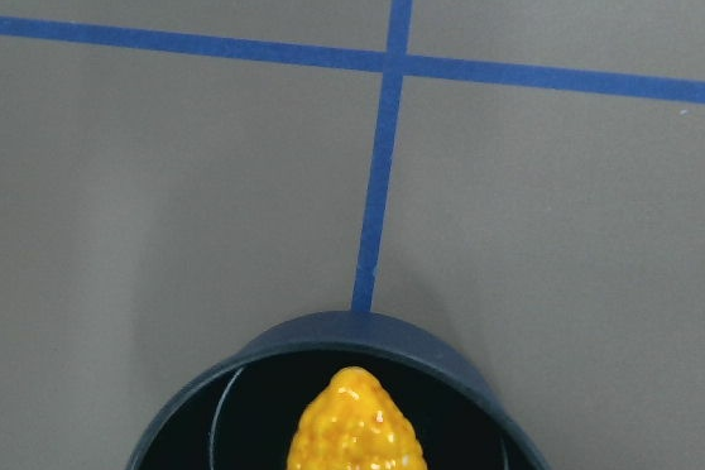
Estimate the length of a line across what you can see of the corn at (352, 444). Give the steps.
Physical size ≈ 3.5 cm
Edge pixels: (291, 444), (420, 444)
Size in pixels = 420 - 291 = 129 px
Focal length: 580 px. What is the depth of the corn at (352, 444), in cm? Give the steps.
Depth = focal length × physical size / size in pixels = 580 × 3.5 / 129 = 15.7 cm
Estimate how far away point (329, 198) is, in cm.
27.3
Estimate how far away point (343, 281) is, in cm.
27.4
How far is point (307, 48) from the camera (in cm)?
27.0
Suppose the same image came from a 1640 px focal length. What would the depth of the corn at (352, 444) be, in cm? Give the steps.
Depth = focal length × physical size / size in pixels = 1640 × 3.5 / 129 = 44.5 cm
